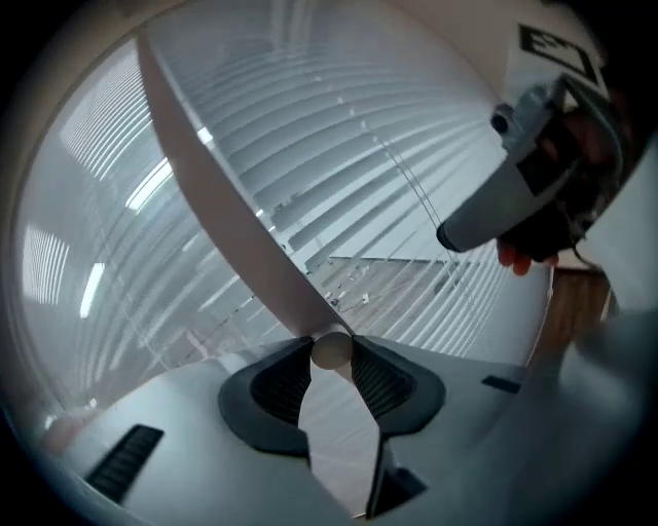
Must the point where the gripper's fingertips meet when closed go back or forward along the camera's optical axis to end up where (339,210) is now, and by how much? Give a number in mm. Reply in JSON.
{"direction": "forward", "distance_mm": 41}

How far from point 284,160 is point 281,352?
153mm

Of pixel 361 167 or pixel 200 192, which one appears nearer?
pixel 200 192

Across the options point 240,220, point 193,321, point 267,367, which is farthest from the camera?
point 193,321

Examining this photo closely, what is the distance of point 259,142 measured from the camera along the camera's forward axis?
0.117m

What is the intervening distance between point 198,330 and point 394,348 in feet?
0.565

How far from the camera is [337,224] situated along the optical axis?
6.00 inches

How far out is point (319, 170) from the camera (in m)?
0.138

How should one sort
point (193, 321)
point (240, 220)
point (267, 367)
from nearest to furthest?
point (267, 367), point (240, 220), point (193, 321)

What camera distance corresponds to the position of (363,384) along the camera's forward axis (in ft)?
0.270

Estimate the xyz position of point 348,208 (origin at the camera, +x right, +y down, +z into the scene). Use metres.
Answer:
(0.019, -0.056, 0.154)

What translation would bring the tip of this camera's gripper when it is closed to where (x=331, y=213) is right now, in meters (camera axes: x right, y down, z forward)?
(-0.006, -0.102, 0.039)

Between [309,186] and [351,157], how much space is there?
0.058 meters

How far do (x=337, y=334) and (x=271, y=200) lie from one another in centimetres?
12.1

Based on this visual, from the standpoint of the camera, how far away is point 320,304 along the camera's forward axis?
10.1cm

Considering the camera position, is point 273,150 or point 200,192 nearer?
point 200,192

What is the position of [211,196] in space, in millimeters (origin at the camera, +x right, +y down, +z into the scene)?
(-72, -40, 77)

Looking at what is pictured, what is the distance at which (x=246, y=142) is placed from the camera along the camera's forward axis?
4.47 inches

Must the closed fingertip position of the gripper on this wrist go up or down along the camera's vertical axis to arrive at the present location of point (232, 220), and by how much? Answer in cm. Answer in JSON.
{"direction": "up", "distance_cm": 7.9}

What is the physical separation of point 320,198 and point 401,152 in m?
0.134

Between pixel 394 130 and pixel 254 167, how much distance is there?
18.1 centimetres

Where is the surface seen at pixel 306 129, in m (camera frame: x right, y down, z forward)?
(-0.023, -0.134, 0.128)

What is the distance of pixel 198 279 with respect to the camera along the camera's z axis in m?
0.117

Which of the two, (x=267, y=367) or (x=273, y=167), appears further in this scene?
(x=273, y=167)

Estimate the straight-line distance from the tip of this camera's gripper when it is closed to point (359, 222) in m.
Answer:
0.110

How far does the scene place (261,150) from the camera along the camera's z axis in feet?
0.390

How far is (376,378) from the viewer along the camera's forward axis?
73 mm
